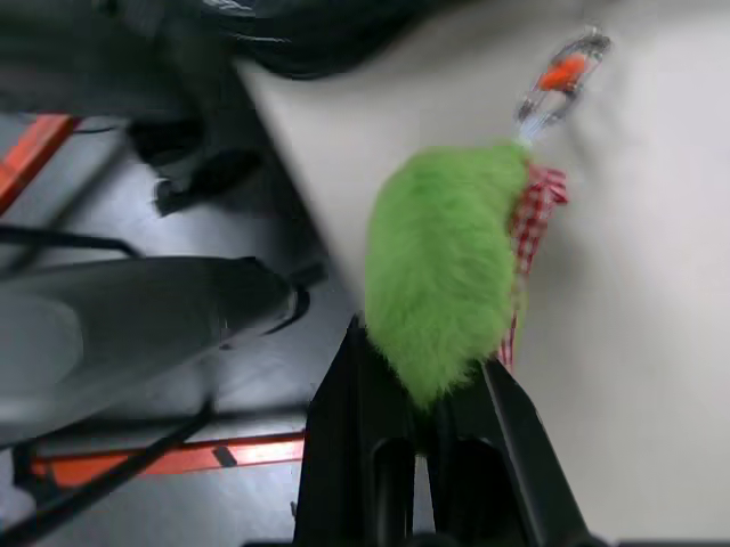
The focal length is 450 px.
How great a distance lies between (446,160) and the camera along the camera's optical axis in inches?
3.18

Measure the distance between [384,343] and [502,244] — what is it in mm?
24

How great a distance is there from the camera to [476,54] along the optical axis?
0.469 feet

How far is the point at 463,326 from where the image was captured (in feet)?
0.223

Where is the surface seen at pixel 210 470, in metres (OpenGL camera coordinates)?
(-0.278, -0.368, -0.835)

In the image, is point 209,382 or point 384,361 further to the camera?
point 209,382

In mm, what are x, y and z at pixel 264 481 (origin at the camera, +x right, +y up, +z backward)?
(-178, -390, -837)

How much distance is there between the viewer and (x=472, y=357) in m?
0.069

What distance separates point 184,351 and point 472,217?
0.292m

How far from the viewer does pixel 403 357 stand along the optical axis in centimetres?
6.9

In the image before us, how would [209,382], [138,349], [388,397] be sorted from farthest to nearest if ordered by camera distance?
[209,382]
[138,349]
[388,397]

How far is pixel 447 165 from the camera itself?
0.079 m

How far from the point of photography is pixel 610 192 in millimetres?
141

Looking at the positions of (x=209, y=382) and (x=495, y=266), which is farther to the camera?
(x=209, y=382)

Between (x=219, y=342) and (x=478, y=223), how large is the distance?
1.101ft

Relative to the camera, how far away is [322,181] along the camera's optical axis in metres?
0.143

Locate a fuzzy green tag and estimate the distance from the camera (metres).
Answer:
(439, 261), 0.069 metres

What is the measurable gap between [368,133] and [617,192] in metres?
0.081
